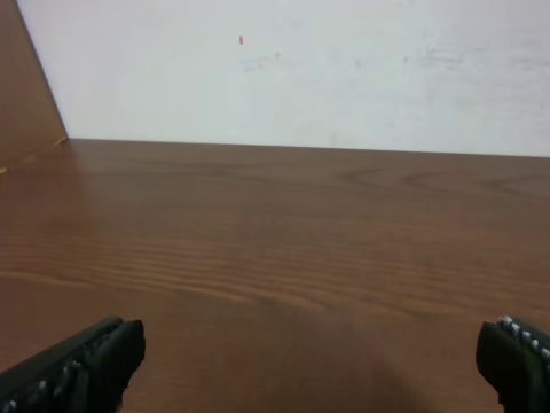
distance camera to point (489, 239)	38.4 cm
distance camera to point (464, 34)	48.8 cm
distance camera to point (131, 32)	60.4 cm
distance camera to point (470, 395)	24.4 cm
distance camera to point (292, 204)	47.5 cm
